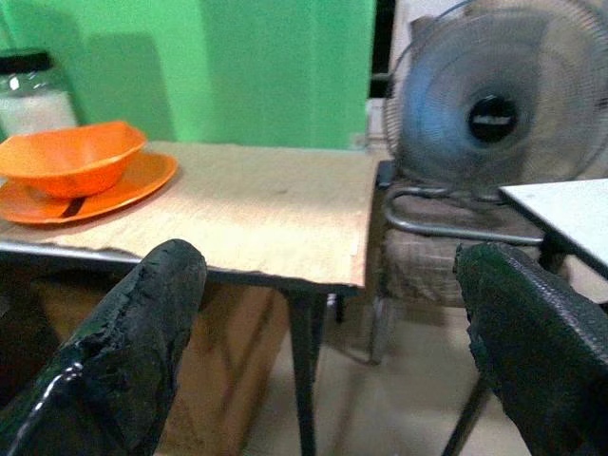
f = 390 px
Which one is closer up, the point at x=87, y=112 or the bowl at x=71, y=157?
bowl at x=71, y=157
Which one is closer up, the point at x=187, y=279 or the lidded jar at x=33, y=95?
point at x=187, y=279
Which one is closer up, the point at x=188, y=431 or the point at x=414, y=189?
point at x=188, y=431
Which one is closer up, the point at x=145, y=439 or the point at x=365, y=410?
point at x=145, y=439
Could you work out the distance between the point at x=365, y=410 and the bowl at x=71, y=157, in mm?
823
